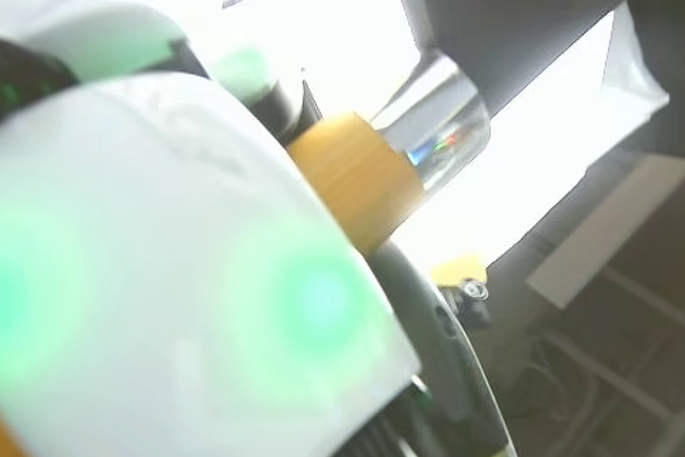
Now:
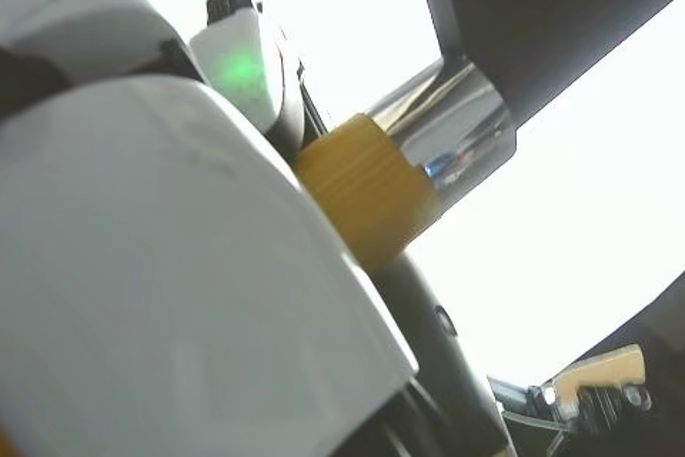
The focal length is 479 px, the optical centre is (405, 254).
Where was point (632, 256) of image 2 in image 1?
[496, 193]
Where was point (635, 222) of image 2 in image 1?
[495, 157]
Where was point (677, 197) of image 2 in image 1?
[534, 137]
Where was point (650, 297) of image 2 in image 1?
[517, 239]
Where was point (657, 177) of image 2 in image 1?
[512, 113]
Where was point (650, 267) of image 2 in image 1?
[514, 207]
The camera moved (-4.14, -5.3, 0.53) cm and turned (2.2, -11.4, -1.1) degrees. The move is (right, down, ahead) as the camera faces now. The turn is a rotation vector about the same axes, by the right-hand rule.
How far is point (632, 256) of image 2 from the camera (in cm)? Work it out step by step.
Same point in image 1: (496, 193)
Lens distortion: small
Without the rotation = (496, 193) rotated by (-2.2, 11.4, 1.1) degrees = (601, 211)
Shift in y = 211 − 256 = -45 px
Pixels from centre = 211 − 254 = -43 px
Depth = (focal length × move down − pixels from centre × move ahead) ÷ shift = (479 × (-5.3) − (-43) × 0.53) ÷ (-45) = (-2538.7 − (-22.79)) ÷ (-45) = -2515.91 ÷ (-45) = 55.9 cm
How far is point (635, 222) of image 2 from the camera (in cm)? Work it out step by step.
Same point in image 1: (495, 157)
Lens distortion: small
Without the rotation = (495, 157) rotated by (-2.2, 11.4, 1.1) degrees = (600, 174)
Shift in y = 174 − 222 = -48 px
Pixels from centre = 174 − 254 = -80 px
Depth = (focal length × move down − pixels from centre × move ahead) ÷ shift = (479 × (-5.3) − (-80) × 0.53) ÷ (-48) = (-2538.7 − (-42.4)) ÷ (-48) = -2496.3 ÷ (-48) = 52.0 cm
